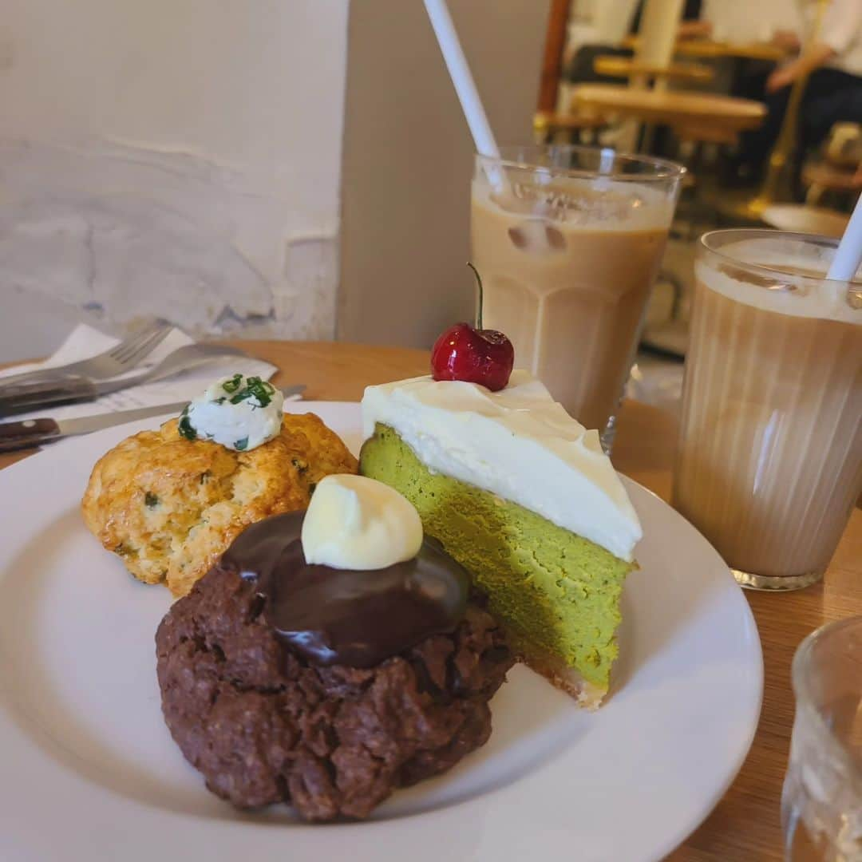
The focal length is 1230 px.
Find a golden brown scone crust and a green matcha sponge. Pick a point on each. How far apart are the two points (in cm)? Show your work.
Golden brown scone crust: pixel (200, 493), depth ≈ 36.6 cm
Green matcha sponge: pixel (515, 561), depth ≈ 35.0 cm
Difference across the image ≈ 9.5 cm
Depth difference = 36.6 − 35.0 = 1.6 cm
Distance = √(difference across the image² + depth difference²) = √(9.5² + 1.6²) = 9.6 cm
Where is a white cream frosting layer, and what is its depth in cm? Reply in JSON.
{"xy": [512, 451], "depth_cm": 34.1}
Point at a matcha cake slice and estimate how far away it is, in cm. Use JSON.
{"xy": [515, 511], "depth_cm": 34.7}
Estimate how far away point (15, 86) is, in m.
0.518
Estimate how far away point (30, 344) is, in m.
0.588
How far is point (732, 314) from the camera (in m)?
0.375
